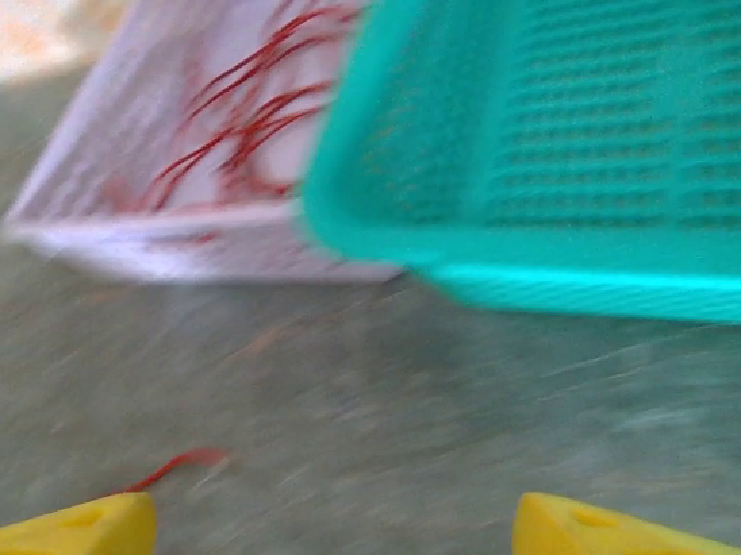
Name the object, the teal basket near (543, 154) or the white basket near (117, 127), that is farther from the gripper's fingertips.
The white basket.
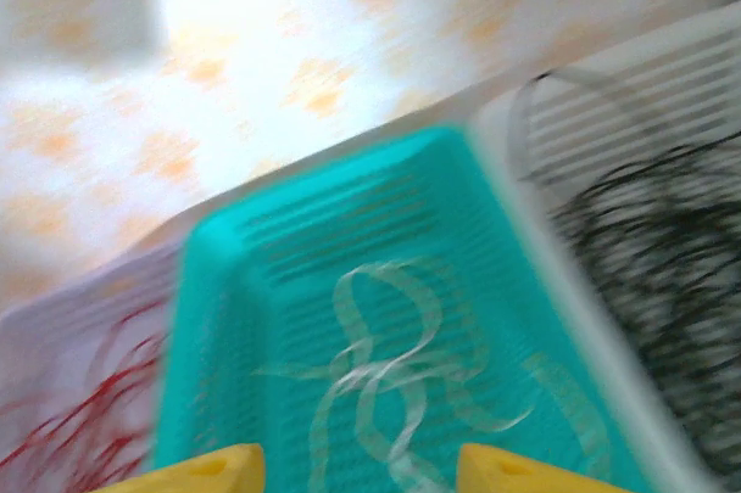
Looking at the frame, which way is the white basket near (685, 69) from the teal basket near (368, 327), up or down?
Up.
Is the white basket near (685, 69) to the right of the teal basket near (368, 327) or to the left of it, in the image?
Right.
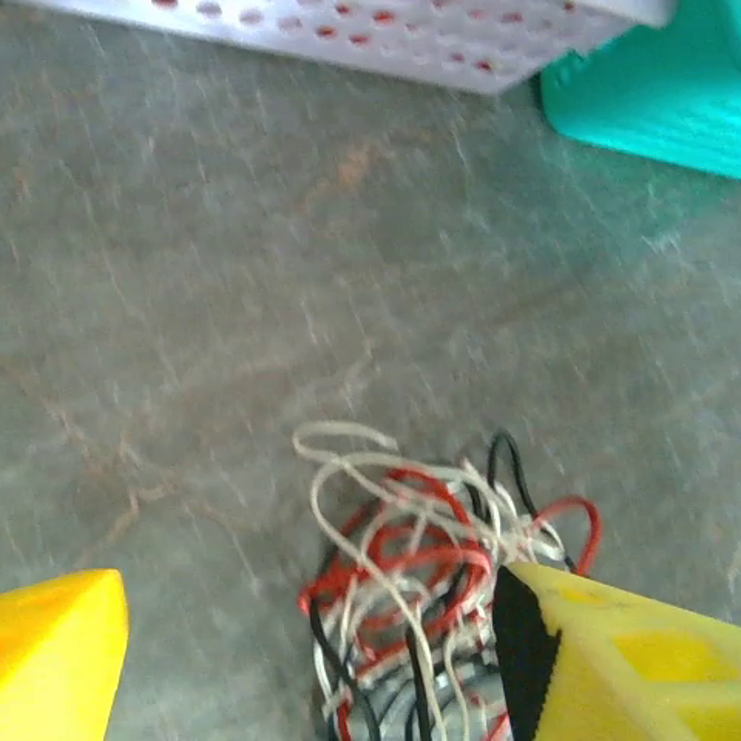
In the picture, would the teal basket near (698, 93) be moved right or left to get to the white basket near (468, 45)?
Left.
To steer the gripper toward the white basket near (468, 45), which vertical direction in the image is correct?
Up.
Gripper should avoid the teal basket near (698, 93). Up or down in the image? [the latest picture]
Down.
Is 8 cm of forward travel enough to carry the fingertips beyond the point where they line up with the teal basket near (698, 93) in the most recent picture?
No.
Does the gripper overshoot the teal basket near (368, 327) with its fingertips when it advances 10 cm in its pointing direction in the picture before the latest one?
No.
